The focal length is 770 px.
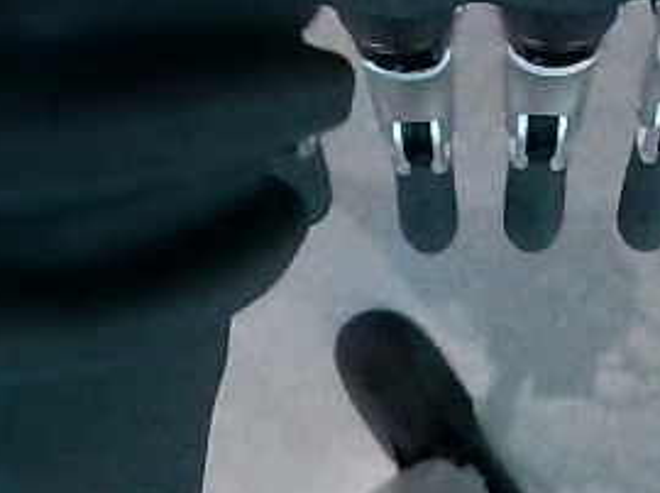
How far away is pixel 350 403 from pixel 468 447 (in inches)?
3.88

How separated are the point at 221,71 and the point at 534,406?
477mm

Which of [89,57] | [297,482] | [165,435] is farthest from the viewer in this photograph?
[297,482]

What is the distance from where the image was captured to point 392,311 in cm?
54.9

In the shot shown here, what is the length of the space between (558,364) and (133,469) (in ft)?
1.500

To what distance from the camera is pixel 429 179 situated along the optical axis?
18.6 cm

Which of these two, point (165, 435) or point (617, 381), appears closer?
point (165, 435)

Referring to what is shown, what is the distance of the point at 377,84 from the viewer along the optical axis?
6.60 inches

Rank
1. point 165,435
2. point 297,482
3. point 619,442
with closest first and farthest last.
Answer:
point 165,435 → point 619,442 → point 297,482

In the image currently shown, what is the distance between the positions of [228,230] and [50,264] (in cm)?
1.6

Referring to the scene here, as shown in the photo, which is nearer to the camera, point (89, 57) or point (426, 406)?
point (89, 57)

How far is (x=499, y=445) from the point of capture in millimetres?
509

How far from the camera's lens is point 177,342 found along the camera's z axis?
0.258 feet

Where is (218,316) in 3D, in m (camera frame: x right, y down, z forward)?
(-0.011, 0.007, 0.078)

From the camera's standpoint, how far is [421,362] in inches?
20.71

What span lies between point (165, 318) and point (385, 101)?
106mm

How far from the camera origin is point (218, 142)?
0.226 feet

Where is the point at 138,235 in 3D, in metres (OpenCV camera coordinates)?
(-0.016, -0.001, 0.071)

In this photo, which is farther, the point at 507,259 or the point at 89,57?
the point at 507,259

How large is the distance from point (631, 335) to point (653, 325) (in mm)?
16

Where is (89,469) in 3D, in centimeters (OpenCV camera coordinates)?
(-2.5, 2.3, 8.3)

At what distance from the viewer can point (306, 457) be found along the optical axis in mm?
562

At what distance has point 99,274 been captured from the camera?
0.070 meters
